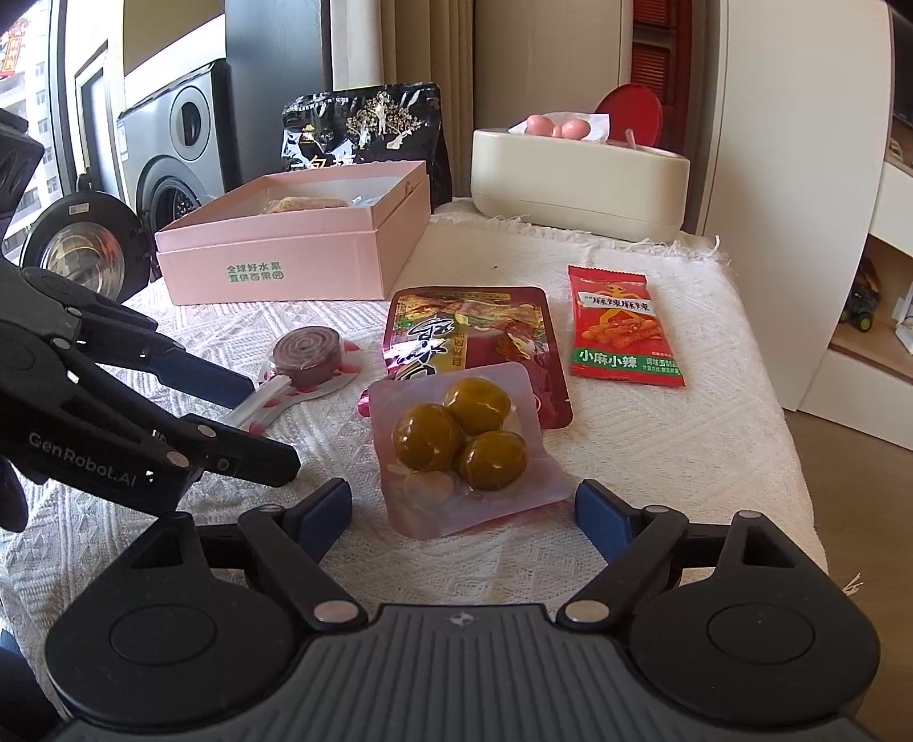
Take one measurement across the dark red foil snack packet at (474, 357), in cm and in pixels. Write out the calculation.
Real size ≈ 9.2 cm
Edge pixels: (384, 357), (560, 357)
Apparent size = 560 - 384 = 176 px
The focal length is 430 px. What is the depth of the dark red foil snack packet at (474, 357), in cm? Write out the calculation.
Distance = focal length * real size / apparent size = 430 * 9.2 / 176 = 22.5 cm
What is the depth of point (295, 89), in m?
0.549
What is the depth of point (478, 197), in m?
0.446
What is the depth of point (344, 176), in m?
0.408
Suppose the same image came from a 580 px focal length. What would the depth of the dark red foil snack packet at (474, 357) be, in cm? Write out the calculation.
Distance = focal length * real size / apparent size = 580 * 9.2 / 176 = 30.3 cm
